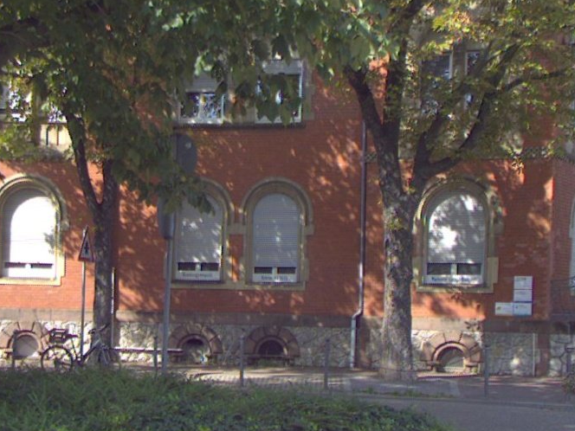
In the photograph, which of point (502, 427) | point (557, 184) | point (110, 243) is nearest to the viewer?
point (502, 427)

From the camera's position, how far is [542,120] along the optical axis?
18599 mm

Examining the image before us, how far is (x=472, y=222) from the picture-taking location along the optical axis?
22.3 metres

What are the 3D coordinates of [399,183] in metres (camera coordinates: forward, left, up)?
(18.97, -2.29, 0.60)

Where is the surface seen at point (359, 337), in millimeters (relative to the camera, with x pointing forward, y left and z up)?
(22180, -1789, -2966)

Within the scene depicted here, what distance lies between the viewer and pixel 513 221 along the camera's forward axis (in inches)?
862

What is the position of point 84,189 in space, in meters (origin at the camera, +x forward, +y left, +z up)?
(19.00, 4.53, 0.60)

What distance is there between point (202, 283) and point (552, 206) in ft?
28.2

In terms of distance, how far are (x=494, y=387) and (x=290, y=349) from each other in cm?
603

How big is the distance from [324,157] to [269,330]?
446 centimetres

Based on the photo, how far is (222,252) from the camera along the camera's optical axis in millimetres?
22702

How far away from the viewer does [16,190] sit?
22.1 metres

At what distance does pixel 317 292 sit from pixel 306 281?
38 centimetres

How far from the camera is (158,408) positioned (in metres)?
7.16

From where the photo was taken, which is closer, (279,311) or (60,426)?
(60,426)

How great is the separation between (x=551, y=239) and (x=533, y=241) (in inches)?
15.9

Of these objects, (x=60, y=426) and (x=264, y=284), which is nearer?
(x=60, y=426)

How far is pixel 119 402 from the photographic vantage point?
23.9ft

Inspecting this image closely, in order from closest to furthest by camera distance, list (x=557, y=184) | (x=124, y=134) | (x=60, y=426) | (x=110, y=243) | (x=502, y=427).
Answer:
(x=60, y=426) < (x=124, y=134) < (x=502, y=427) < (x=110, y=243) < (x=557, y=184)

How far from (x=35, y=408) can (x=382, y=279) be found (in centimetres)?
1543

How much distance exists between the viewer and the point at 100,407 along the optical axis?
731 centimetres

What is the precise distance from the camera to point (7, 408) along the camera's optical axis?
751 centimetres

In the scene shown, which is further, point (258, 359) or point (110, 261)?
point (258, 359)
